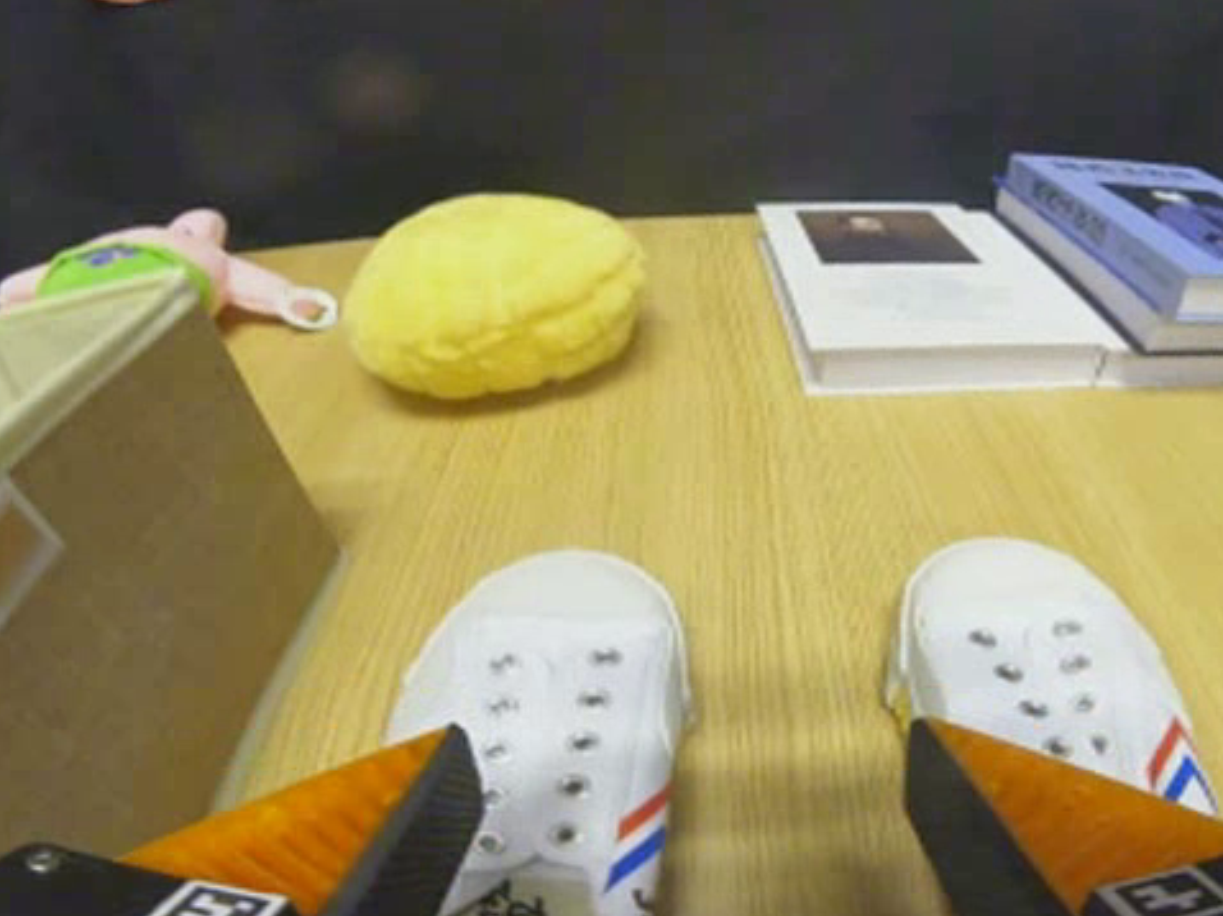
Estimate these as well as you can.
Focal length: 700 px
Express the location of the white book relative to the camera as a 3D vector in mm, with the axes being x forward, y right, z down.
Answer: 341, 133, -44
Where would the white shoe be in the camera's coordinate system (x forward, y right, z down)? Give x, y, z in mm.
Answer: 155, 93, 70
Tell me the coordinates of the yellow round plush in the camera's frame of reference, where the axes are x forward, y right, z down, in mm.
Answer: 287, -69, -44
